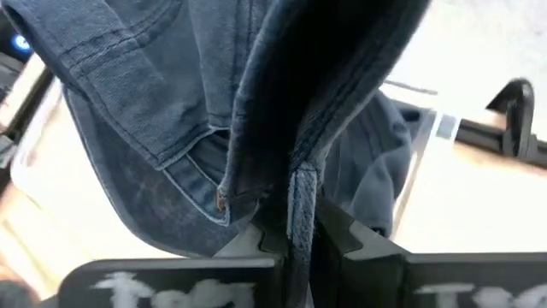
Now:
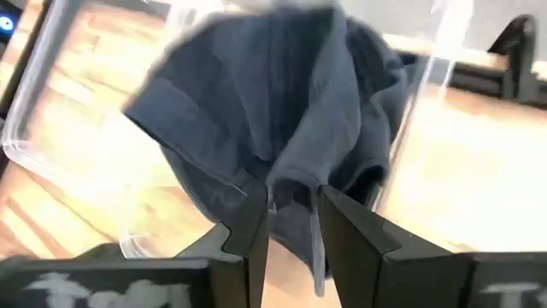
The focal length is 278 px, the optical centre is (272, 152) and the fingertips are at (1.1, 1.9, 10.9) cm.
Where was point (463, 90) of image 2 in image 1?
[466, 145]
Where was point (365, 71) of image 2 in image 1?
[371, 128]
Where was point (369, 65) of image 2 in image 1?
[376, 124]
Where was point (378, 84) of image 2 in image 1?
[384, 143]
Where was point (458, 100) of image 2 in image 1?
[461, 154]
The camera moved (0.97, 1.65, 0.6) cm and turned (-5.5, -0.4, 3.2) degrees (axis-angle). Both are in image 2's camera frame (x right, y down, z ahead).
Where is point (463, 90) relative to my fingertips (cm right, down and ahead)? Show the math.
Same point in image 1: (466, 145)
Lens distortion: small, but the point shifts too little to triangulate reliably
Depth ≈ 27.8 cm
Right of the camera ≈ 19.4 cm
Down from the camera ≈ -6.3 cm
Offset = (right, down, depth) − fingertips = (19.4, -6.3, 27.8) − (1.1, 1.9, 10.9) = (18.3, -8.2, 16.9) cm
Is that point where the fingertips would close? no
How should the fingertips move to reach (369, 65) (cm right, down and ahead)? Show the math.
Same point in image 1: (376, 124)
Lens distortion: small
With the camera's turn undone = (376, 124) rotated by (5.5, 0.4, -3.2) degrees = (377, 91)
Shift in y = 91 − 65 = 26 px
Pixels from centre = 91 − 152 = -61 px
Depth = (focal length × move down − pixels from centre × move ahead) ÷ shift = (278 × 1.65 − (-61) × 0.6) ÷ 26 = (458.7 − (-36.6)) ÷ 26 = 495.3 ÷ 26 = 19.1 cm
Right of the camera = (x − centre x) × depth ÷ focal length = (369 − 272) × 19.1 ÷ 278 = 6.7 cm
Down from the camera = (y − centre y) × depth ÷ focal length = (65 − 152) × 19.1 ÷ 278 = -6.0 cm
Offset = (right, down, depth) − fingertips = (6.7, -6.0, 19.1) − (1.1, 1.9, 10.9) = (5.6, -7.9, 8.2) cm
Is that point where the fingertips would close? no
